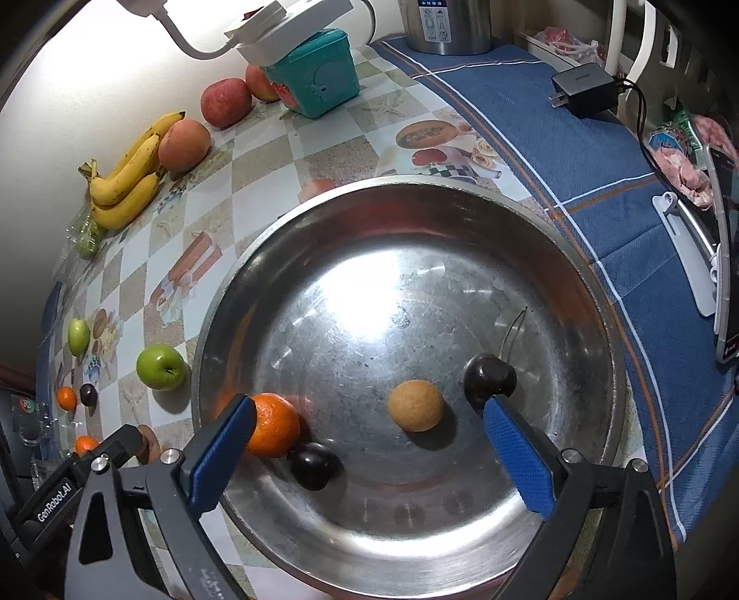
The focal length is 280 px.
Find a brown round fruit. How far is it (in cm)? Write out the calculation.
Location: (414, 403)
Endpoints: (387, 405), (443, 405)
Apparent span = 443 - 387 = 56 px
Real span ≈ 2.7 cm
Depth = focal length · real span / apparent span = 280 · 2.7 / 56 = 13.5 cm
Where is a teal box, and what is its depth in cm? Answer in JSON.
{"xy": [317, 78], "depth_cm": 19.7}
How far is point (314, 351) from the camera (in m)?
0.169
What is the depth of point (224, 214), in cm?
22.5
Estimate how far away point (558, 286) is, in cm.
12.6
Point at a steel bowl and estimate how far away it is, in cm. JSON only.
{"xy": [383, 282], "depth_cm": 17.1}
